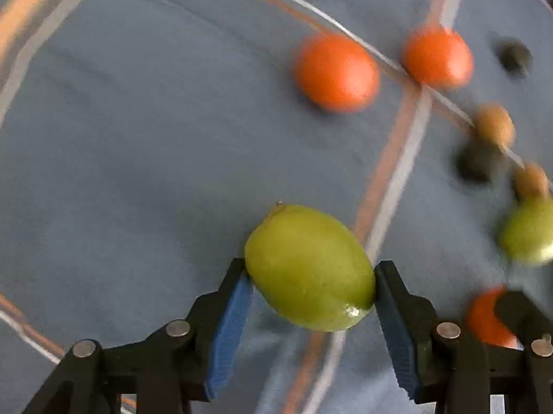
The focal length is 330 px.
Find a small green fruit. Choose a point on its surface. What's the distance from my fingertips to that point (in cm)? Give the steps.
Where the fingertips would meet: pixel (307, 264), depth ~ 13.1 cm
Small green fruit: pixel (310, 268), depth ~ 9.8 cm
Ahead = object depth - fingertip depth = 9.8 - 13.1 = -3.3 cm
Right of the fingertips ~ 0.1 cm
Down from the fingertips ~ -0.7 cm
Distance = sqrt(ahead**2 + right**2 + down**2) = sqrt((-3.3)**2 + 0.1**2 + (-0.7)**2) = 3.4 cm
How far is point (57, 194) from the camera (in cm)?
11.1
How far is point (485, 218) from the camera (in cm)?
17.4
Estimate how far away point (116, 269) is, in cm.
11.5
